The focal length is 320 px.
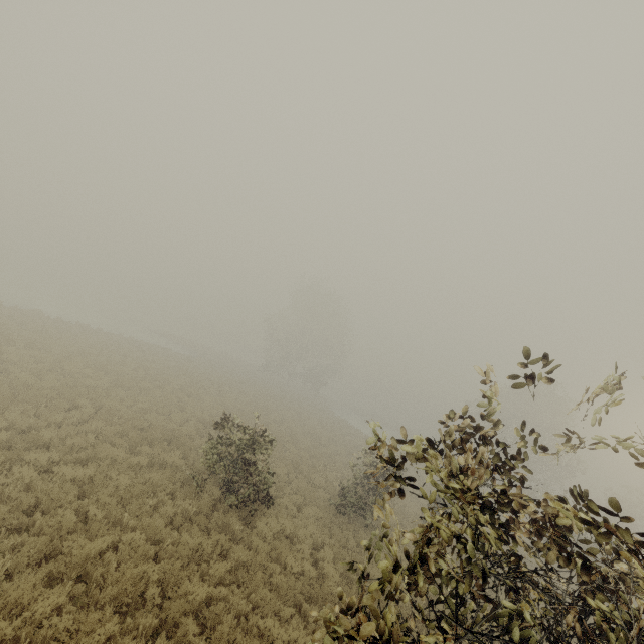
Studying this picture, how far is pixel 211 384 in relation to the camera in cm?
2809

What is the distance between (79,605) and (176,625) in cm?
186

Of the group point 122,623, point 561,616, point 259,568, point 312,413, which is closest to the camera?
point 561,616

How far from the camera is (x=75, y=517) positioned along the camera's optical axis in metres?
7.41

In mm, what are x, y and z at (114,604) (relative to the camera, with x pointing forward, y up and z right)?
(6344, -5561, -4094)

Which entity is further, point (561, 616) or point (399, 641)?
point (561, 616)

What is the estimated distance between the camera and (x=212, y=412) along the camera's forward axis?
2091cm

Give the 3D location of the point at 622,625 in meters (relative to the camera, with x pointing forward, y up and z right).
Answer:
(2.58, -2.43, 2.41)

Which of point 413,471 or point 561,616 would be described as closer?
point 561,616

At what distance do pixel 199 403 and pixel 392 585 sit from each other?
21890 millimetres

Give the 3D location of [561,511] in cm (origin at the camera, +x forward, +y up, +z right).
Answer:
(262, -154, 195)

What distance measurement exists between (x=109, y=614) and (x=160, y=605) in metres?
1.14

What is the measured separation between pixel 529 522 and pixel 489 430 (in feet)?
3.43

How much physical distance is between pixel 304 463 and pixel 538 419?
28.0m

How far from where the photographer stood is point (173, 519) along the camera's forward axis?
9.71 meters

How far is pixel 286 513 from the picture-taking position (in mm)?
12492

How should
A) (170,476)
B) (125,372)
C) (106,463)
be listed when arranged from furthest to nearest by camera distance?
(125,372), (170,476), (106,463)

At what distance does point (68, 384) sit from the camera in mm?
15164

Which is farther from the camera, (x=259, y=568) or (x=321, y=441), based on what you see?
(x=321, y=441)

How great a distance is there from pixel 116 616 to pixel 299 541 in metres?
6.47

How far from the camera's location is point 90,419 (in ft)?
42.9

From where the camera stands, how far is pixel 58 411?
41.1 feet
